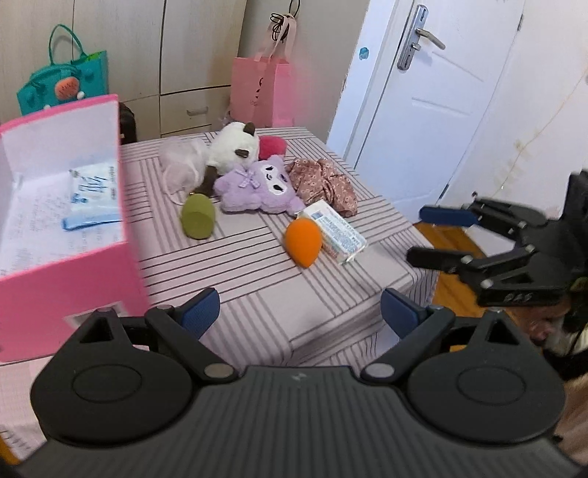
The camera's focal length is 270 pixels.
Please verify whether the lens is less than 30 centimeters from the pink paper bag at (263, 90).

no

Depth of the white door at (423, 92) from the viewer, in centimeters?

78.4 centimeters

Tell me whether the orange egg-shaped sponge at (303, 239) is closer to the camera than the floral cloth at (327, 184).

yes

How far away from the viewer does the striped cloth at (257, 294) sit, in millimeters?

261 millimeters

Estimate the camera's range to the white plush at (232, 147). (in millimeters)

344 millimeters

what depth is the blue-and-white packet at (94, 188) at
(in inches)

10.8 inches

